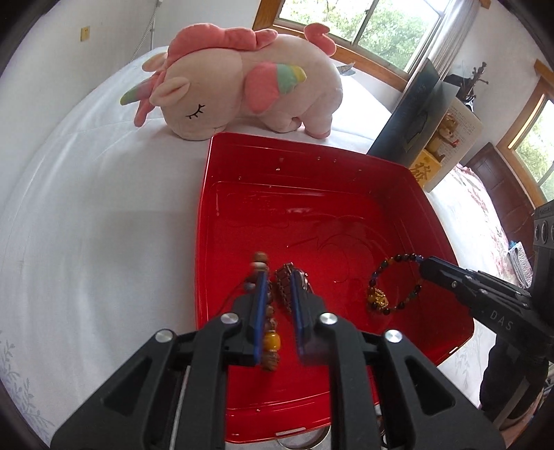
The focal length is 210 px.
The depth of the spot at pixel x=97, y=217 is 163 mm.
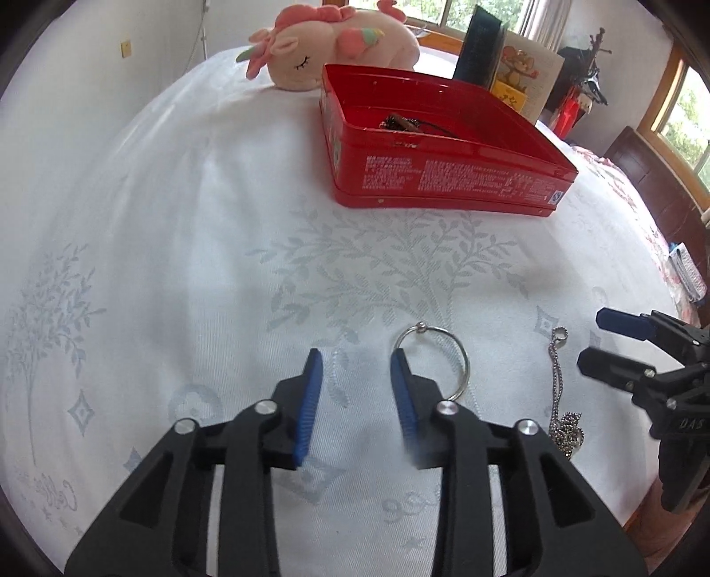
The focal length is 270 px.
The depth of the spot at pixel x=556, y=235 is 226 mm.
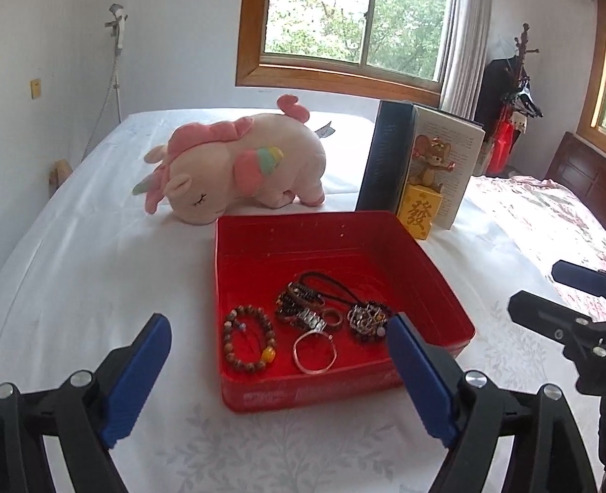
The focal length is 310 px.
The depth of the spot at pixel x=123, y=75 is 1281 mm.
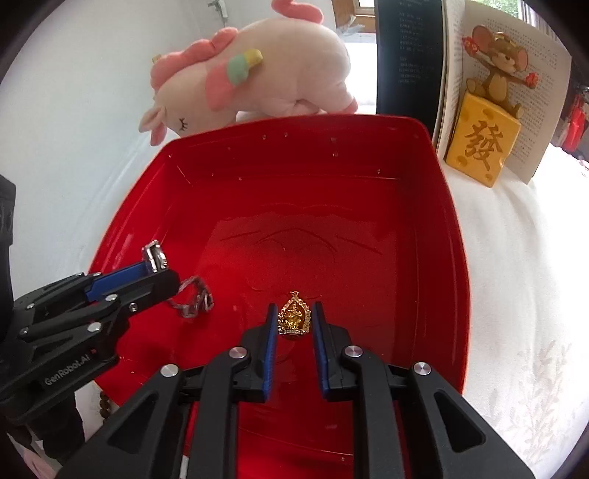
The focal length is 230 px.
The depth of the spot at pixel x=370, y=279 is 151 mm.
